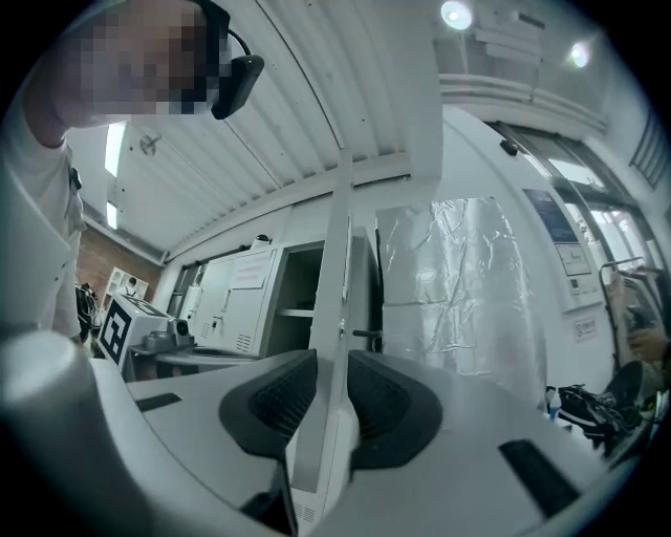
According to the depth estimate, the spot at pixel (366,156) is 111.4 cm from the camera.
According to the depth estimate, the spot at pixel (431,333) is 31.7 cm from the camera.
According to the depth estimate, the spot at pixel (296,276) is 58.5 cm from the camera.
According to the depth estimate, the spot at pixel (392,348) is 33.7 cm from the camera.
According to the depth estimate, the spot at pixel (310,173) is 132.2 cm from the camera.
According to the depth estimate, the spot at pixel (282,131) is 96.2 cm from the camera.
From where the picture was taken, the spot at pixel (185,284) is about 274.5 cm away.
